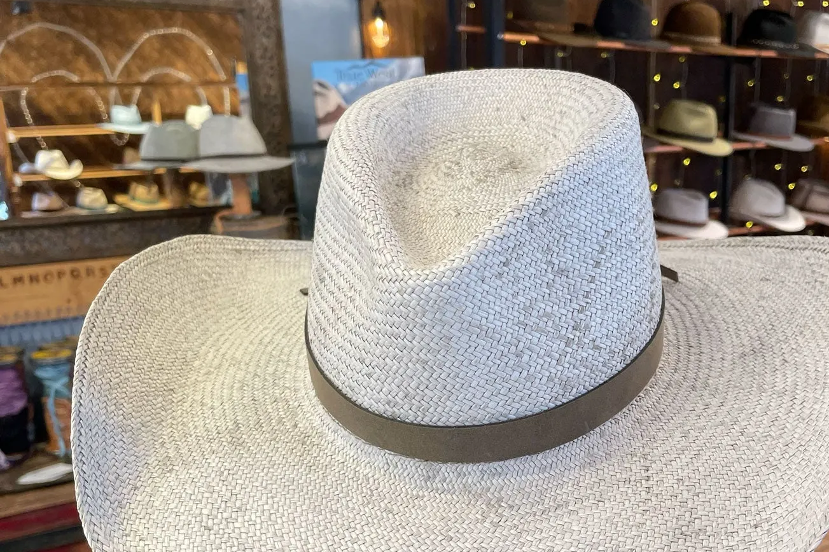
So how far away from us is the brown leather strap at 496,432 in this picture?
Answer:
21.6 inches
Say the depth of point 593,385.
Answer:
22.1 inches
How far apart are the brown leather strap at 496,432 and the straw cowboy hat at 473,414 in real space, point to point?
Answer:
0.5 inches
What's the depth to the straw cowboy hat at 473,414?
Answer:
21.7 inches
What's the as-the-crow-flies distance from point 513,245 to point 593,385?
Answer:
3.0 inches
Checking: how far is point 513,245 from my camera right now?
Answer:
20.9 inches
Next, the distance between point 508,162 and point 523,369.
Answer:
4.4 inches
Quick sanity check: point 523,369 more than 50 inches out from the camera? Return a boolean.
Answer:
false
